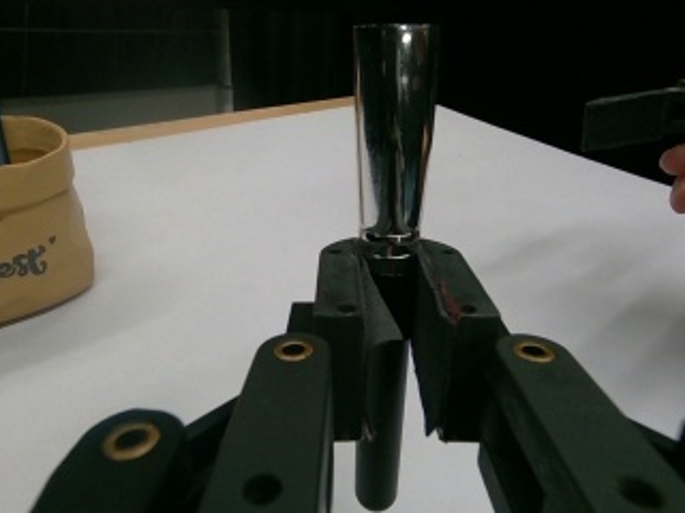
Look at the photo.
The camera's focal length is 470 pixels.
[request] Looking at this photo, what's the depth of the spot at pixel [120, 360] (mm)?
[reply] 204 millimetres, roughly.
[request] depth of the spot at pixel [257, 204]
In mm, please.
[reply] Its depth is about 340 millimetres.
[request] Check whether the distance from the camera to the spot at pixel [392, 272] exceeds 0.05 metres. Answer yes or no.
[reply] yes
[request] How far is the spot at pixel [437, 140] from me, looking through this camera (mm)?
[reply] The camera is 508 millimetres from the spot at pixel [437, 140].
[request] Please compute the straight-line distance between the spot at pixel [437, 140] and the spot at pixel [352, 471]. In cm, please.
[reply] Close to 40.7 centimetres.
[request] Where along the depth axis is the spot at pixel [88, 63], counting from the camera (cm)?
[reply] The spot at pixel [88, 63] sits about 147.5 centimetres away.
